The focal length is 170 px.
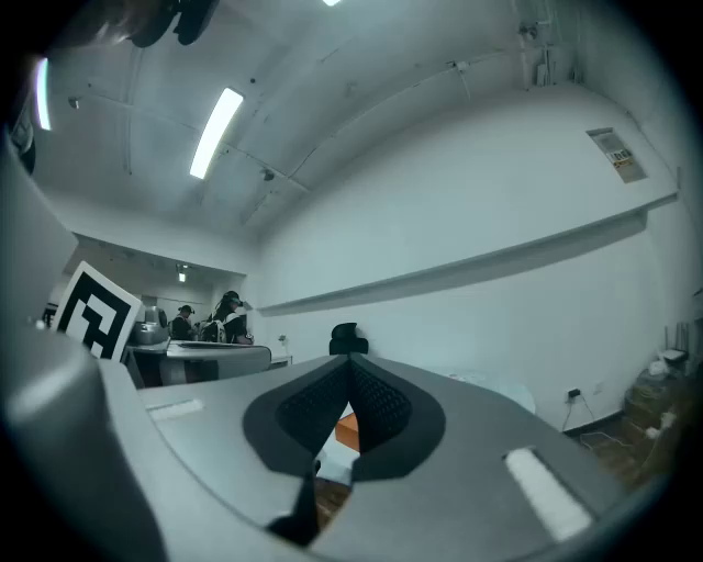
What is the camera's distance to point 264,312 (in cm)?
277.4

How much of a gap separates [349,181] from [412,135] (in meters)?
0.843

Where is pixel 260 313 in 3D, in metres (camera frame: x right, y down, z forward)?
(-1.664, 0.659, 2.763)

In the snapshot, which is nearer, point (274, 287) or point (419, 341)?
point (419, 341)

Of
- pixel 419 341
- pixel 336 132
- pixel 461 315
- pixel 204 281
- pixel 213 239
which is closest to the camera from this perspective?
pixel 461 315

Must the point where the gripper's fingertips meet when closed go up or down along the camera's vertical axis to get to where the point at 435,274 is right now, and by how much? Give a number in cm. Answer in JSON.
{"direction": "up", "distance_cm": 7.1}

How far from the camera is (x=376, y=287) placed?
149.8 cm

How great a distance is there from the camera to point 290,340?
7.074ft

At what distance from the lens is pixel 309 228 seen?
6.739ft

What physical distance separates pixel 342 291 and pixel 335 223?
0.751m

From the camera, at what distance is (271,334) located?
2.496 meters

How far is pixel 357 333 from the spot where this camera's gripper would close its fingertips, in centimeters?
150.2

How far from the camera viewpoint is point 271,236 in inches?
108.45

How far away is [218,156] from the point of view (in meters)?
1.452

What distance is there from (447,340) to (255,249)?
3342 mm

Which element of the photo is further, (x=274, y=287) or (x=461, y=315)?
(x=274, y=287)

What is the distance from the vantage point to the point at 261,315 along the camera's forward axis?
2.765 meters

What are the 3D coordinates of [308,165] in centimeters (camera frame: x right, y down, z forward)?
(-55.1, -140.0, 180.5)

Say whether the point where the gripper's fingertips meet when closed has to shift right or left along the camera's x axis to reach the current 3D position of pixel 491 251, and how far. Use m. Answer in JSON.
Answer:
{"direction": "right", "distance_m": 0.879}

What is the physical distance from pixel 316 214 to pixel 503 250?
1.945 metres

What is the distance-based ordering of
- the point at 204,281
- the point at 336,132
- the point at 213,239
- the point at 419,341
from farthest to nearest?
the point at 204,281 → the point at 213,239 → the point at 336,132 → the point at 419,341

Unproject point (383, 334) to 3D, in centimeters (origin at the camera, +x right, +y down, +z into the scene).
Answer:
(27.0, 48.9, 136.4)

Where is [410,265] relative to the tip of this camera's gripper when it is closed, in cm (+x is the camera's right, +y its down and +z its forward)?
(43.5, -14.3, 108.0)

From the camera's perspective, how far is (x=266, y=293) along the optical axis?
2.517 metres

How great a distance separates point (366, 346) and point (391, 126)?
2.216 meters

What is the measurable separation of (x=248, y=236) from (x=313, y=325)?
7.467ft
